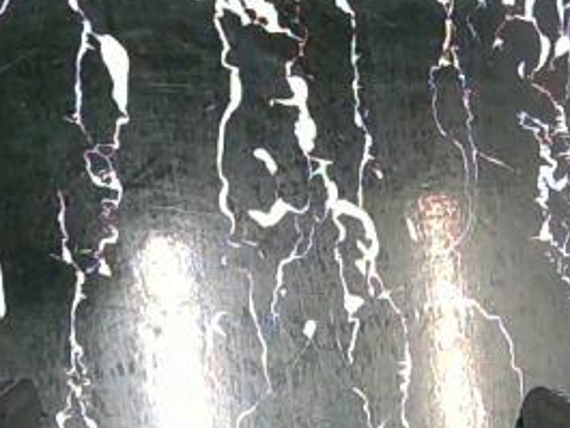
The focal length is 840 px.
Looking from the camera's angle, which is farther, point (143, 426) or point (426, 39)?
point (426, 39)

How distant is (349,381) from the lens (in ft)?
1.11

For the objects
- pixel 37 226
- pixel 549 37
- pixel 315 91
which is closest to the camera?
pixel 37 226

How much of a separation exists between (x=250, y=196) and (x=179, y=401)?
0.08 meters

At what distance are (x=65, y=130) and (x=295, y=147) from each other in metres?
0.09

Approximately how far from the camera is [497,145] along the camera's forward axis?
36.0 cm

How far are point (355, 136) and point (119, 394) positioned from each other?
135 millimetres

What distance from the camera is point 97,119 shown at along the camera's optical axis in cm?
30.0

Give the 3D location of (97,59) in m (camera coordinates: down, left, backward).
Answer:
(-0.054, 0.066, -0.300)

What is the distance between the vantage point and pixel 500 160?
0.36m

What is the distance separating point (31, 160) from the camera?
0.29 metres

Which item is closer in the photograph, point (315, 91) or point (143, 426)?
point (143, 426)

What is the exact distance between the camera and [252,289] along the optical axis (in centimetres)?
32.2

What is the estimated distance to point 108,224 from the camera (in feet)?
0.99

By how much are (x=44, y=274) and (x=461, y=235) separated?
0.560 ft

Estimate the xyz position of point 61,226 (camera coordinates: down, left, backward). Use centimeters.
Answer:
(0.5, 7.9, -29.6)

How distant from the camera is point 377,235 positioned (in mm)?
341

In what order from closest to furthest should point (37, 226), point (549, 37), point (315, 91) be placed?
point (37, 226), point (315, 91), point (549, 37)

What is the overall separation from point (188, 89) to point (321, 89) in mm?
53

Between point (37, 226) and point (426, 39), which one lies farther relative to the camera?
point (426, 39)

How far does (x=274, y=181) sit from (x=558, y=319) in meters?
0.15

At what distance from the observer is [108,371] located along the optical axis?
0.993 feet

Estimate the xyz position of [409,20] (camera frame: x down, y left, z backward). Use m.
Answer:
(-0.077, -0.050, -0.344)
